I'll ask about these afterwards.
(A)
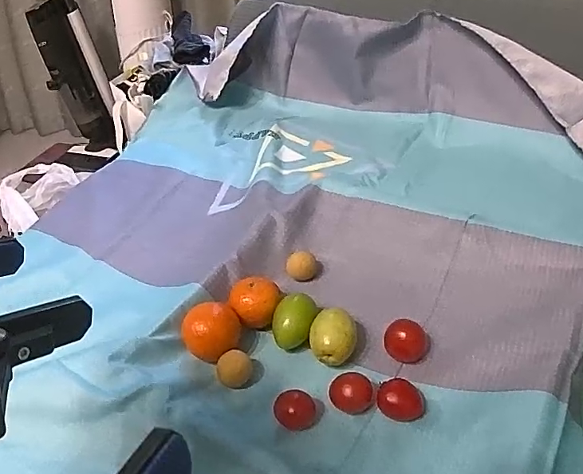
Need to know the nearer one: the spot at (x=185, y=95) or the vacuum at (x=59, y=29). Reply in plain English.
The spot at (x=185, y=95) sits closer.
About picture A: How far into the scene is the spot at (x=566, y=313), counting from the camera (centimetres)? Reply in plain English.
The camera is 31.8 cm from the spot at (x=566, y=313).
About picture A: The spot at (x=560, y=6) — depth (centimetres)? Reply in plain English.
Maybe 54.9 cm.
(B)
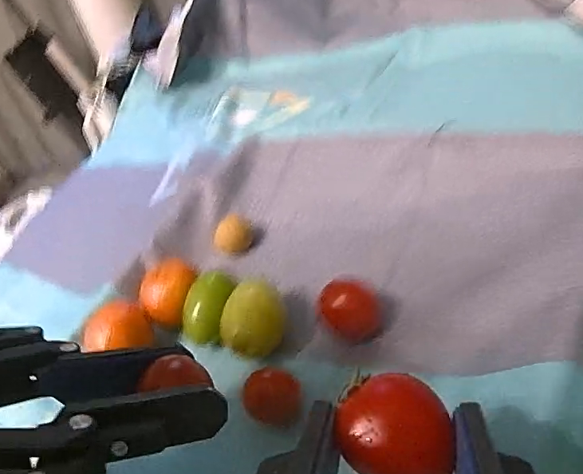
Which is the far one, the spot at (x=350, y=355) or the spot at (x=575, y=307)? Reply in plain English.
The spot at (x=350, y=355), by depth.
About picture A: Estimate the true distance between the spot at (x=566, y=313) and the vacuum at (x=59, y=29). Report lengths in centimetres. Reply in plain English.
I'd say 148.4 cm.
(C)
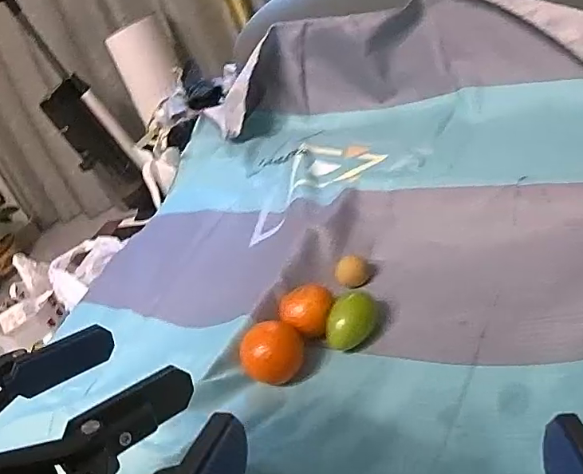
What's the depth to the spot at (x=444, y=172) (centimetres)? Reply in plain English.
46.8 cm, roughly.
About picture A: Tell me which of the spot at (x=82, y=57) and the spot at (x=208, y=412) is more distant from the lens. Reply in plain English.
The spot at (x=82, y=57), I'd say.
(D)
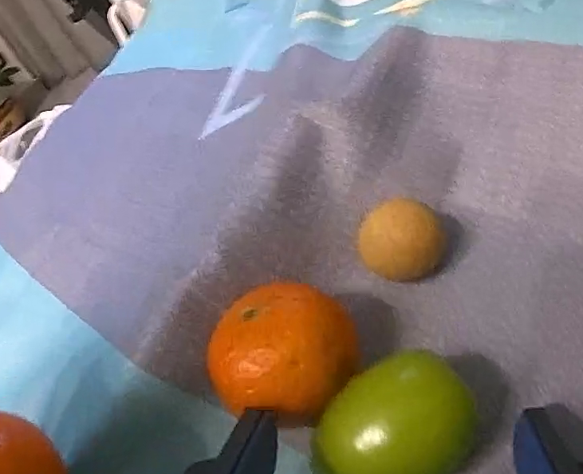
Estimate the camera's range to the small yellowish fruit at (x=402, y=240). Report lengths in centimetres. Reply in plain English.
The camera is 14.0 cm from the small yellowish fruit at (x=402, y=240).
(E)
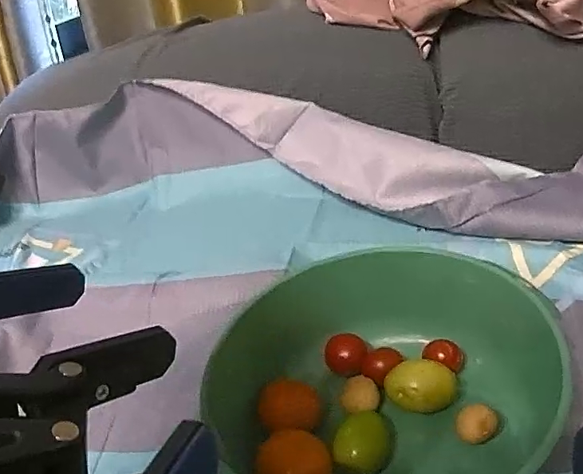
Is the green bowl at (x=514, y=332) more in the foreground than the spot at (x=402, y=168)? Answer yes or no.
Yes.
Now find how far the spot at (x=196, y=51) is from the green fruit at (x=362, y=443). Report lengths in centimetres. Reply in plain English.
The distance is about 56.1 cm.
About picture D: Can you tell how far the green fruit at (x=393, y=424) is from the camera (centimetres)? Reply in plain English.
I'd estimate 9.9 cm.
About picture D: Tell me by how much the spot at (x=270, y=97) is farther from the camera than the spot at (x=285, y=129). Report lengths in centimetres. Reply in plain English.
That's about 6.0 cm.
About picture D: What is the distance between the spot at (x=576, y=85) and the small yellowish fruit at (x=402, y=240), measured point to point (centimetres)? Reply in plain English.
Roughly 8.4 cm in a straight line.
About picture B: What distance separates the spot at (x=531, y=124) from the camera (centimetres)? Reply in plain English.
Close to 32.6 cm.
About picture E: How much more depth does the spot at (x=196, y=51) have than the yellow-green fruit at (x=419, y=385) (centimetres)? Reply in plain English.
About 35.2 cm further away.
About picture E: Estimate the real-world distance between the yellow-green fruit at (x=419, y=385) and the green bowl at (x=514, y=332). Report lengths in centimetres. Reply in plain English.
approx 7.0 cm
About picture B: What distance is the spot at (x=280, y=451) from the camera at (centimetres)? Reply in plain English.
20.9 cm from the camera.
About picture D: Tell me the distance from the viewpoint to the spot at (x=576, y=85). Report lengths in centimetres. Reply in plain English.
It's roughly 14.3 cm from the lens.
